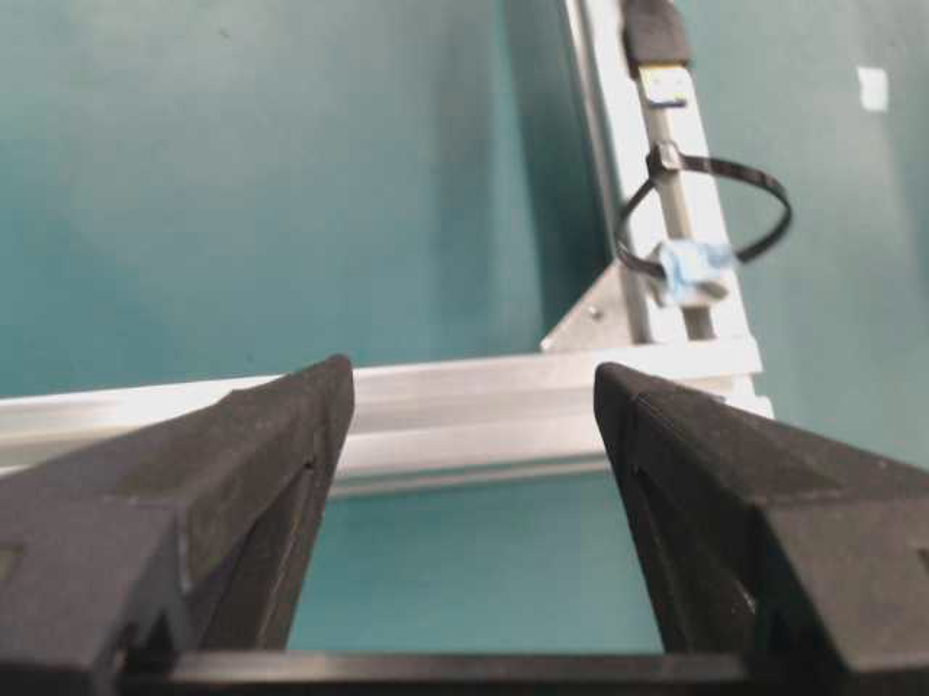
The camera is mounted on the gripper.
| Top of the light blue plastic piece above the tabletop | 3.7 cm. |
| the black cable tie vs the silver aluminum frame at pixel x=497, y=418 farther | The silver aluminum frame. |
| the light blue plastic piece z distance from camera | 26.6 cm. |
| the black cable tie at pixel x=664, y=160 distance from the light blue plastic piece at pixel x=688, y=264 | 6.9 cm. |
